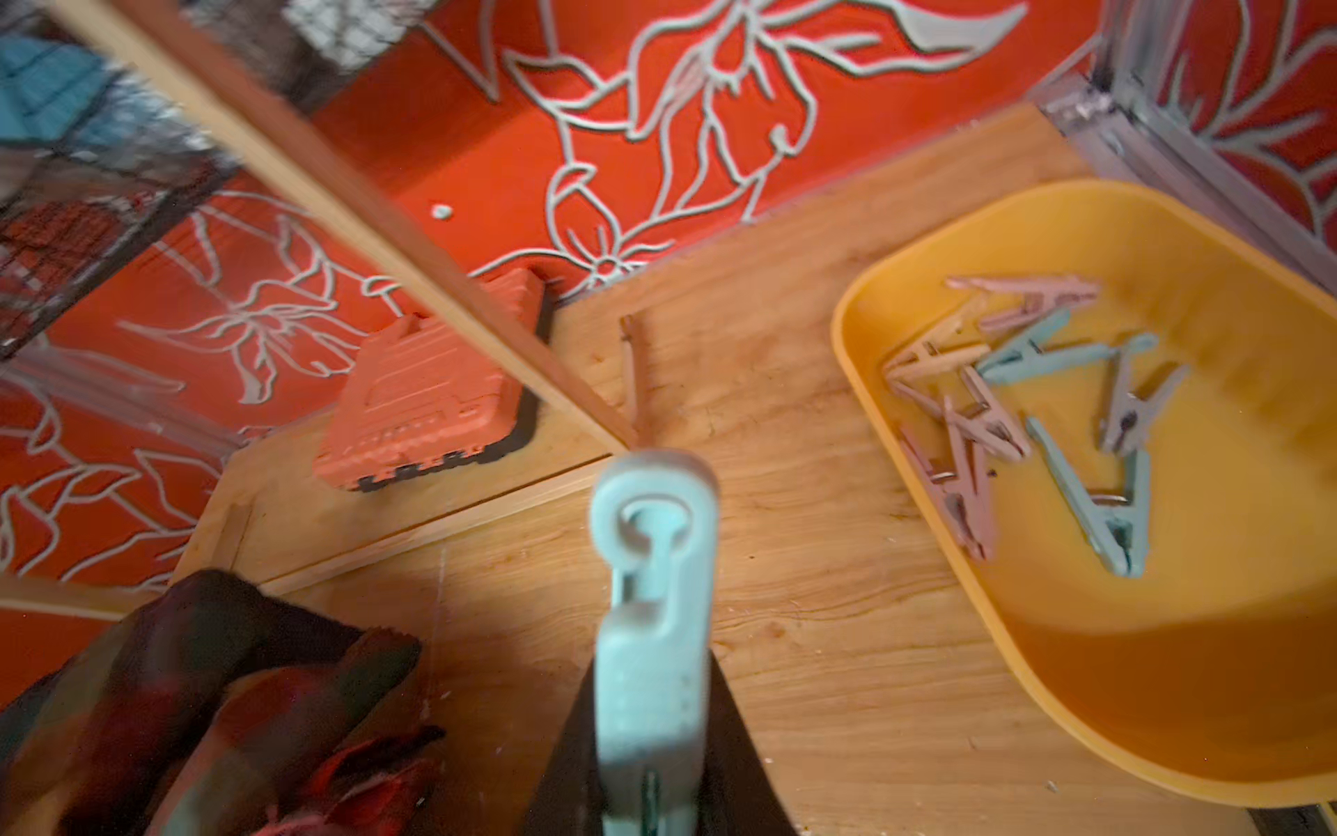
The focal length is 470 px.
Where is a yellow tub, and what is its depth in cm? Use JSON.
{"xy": [1158, 652], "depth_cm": 19.6}
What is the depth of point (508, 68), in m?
0.380
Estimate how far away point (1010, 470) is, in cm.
25.0
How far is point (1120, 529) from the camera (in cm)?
21.5
